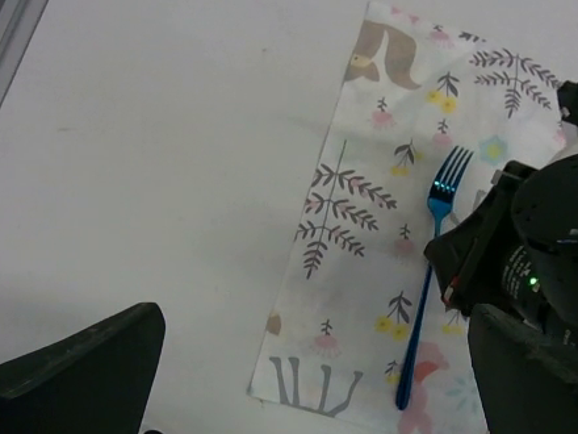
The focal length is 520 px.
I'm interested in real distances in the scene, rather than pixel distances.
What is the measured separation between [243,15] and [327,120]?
115mm

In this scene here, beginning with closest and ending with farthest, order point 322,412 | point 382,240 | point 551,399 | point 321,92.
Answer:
point 551,399, point 322,412, point 382,240, point 321,92

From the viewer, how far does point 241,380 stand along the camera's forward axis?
0.385m

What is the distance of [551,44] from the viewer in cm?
46.1

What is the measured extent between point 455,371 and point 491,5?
328 mm

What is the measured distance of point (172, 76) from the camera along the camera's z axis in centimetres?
43.4

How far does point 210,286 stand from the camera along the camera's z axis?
39.9 centimetres

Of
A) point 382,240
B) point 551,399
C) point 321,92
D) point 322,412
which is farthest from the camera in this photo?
point 321,92

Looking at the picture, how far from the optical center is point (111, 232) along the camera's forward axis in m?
0.404

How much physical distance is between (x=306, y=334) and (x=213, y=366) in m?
0.074

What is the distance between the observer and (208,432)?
1.233 ft

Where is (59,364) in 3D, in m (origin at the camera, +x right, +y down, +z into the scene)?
(-0.043, 0.028, 0.098)

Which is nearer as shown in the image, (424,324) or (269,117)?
(424,324)

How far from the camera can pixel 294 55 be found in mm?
443

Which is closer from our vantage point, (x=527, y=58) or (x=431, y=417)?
(x=431, y=417)

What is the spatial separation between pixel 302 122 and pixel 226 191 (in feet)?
0.278

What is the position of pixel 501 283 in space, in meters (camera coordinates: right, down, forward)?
(0.125, 0.039, 0.291)

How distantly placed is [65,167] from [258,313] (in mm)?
187

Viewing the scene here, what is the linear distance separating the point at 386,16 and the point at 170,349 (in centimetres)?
33.2

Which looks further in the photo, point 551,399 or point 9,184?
point 9,184

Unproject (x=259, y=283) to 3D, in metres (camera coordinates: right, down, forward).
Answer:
(-0.023, 0.052, 0.400)

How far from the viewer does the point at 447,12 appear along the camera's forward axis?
18.16 inches

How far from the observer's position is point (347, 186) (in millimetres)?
420
